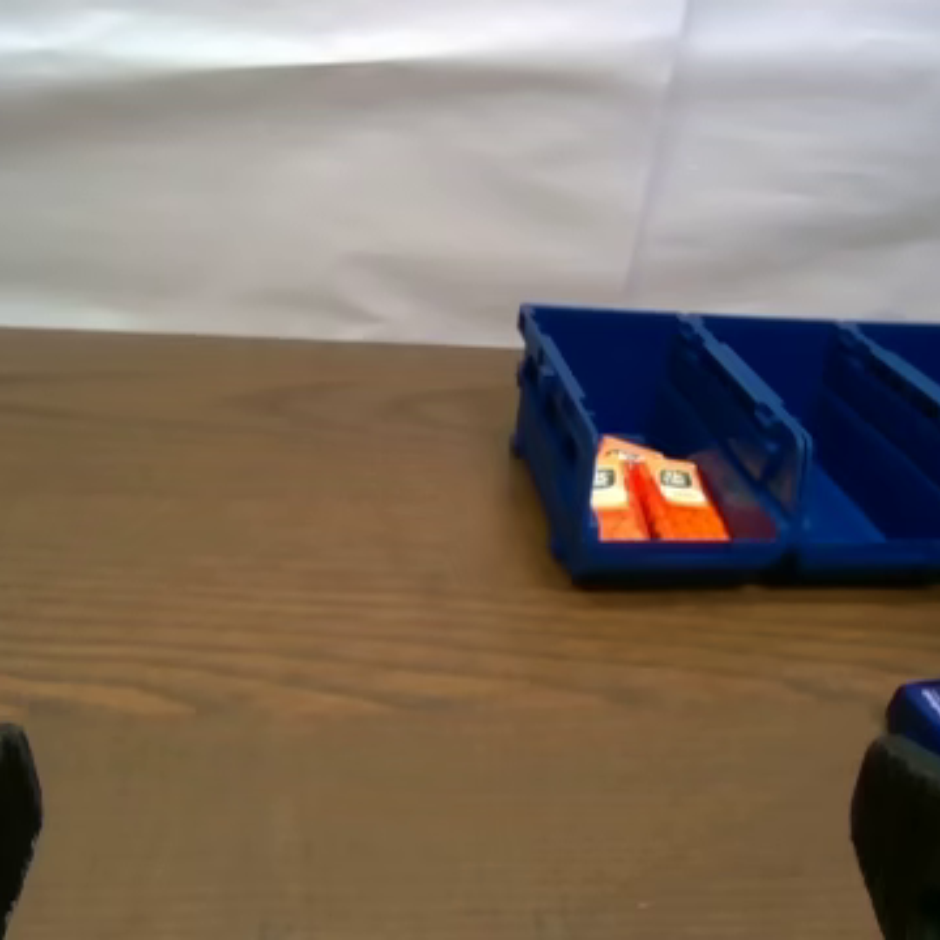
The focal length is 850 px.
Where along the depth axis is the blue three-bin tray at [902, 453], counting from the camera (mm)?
434 millimetres
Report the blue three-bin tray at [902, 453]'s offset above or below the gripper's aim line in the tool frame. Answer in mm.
111 millimetres down
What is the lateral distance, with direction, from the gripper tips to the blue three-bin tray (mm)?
223 millimetres to the right
